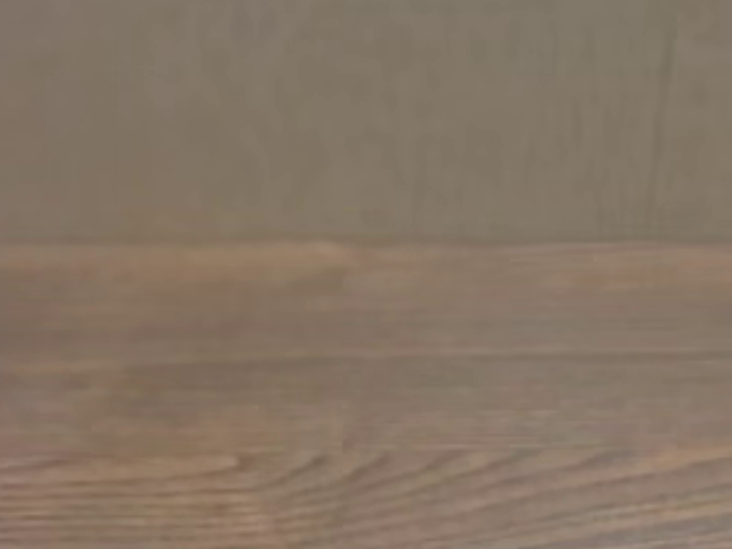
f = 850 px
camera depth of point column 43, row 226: 659 millimetres
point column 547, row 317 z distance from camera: 514 millimetres
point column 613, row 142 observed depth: 594 millimetres
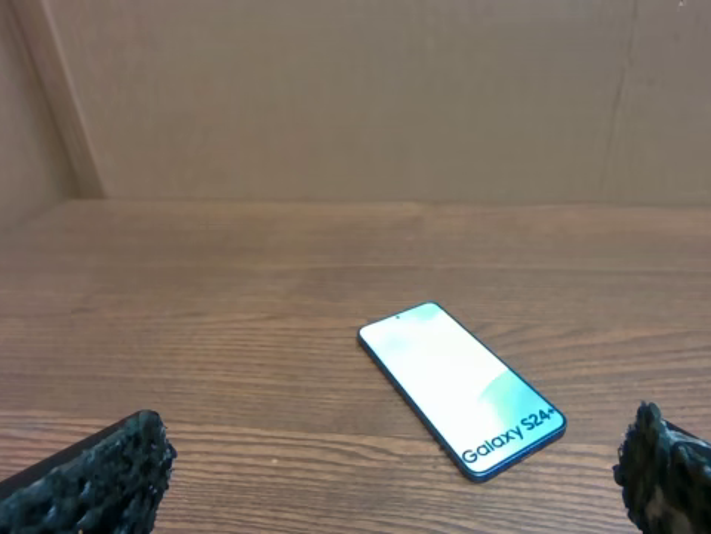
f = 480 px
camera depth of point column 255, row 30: 530 millimetres
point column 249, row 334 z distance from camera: 412 millimetres
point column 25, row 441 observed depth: 338 millimetres
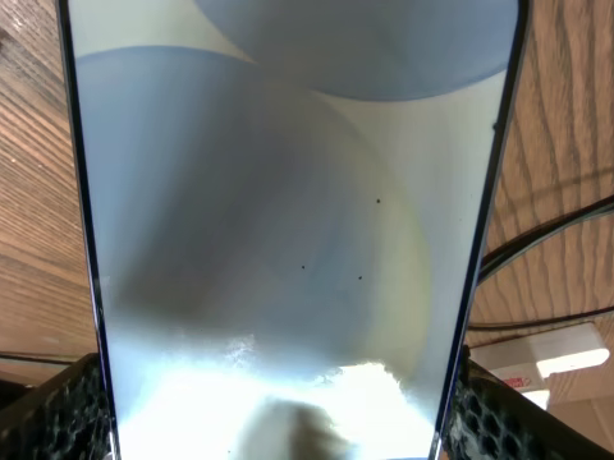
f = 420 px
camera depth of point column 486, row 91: 72 millimetres
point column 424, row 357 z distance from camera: 88 millimetres
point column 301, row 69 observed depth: 70 millimetres
